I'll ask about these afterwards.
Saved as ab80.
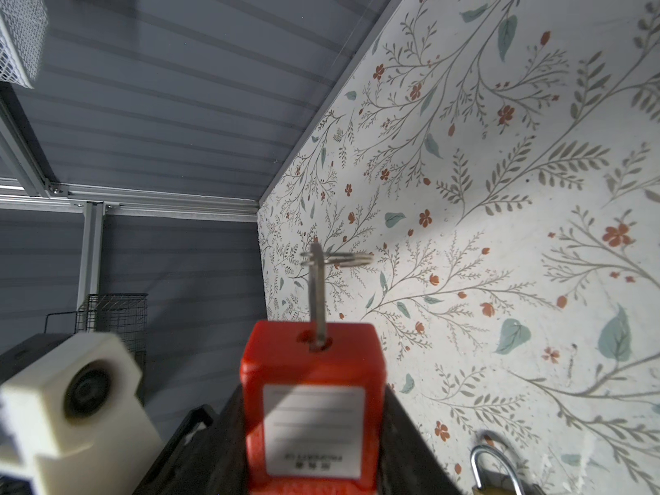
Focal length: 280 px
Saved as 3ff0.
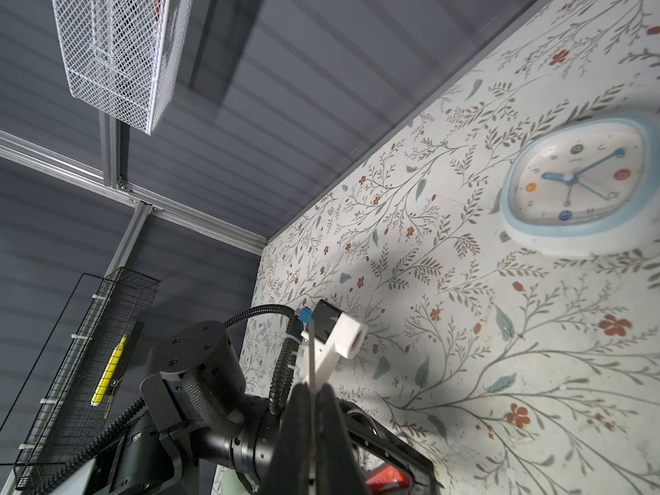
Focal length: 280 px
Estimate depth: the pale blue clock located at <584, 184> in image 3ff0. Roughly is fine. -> 22 centimetres
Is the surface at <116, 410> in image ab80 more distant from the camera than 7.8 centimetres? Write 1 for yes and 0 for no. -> 1
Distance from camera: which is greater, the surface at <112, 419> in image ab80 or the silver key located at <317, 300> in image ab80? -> the surface at <112, 419> in image ab80
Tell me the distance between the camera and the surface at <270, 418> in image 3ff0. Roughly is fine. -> 24 centimetres
